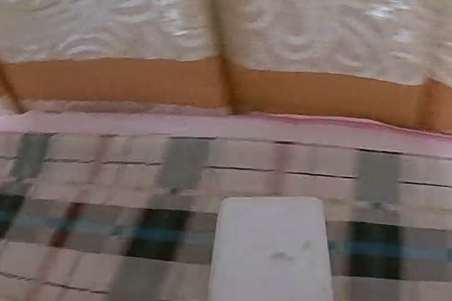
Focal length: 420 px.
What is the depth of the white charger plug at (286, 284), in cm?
12.3
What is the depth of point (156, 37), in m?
0.180
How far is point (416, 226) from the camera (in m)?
0.161
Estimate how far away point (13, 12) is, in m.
0.173
